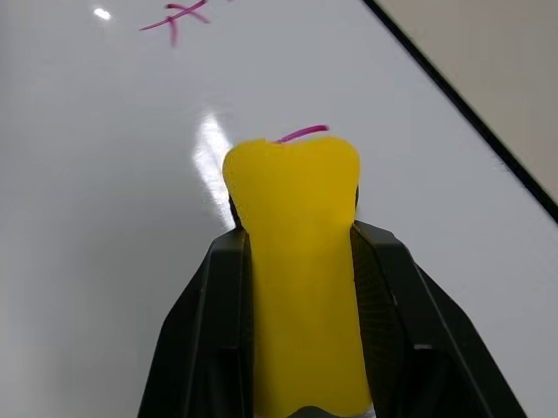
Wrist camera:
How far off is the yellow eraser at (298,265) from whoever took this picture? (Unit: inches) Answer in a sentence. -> In this image, the depth of the yellow eraser at (298,265) is roughly 3.6 in.
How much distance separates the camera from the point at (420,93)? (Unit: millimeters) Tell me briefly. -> The point at (420,93) is at a depth of 145 mm.
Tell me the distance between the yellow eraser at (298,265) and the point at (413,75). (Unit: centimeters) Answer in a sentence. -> distance from the yellow eraser at (298,265) to the point at (413,75) is roughly 9.6 cm
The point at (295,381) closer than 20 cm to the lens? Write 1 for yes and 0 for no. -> 1
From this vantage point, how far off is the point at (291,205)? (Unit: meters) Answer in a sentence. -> The camera is separated from the point at (291,205) by 0.096 m.
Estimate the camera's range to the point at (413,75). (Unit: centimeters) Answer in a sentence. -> The point at (413,75) lies at roughly 14.8 cm from the camera.
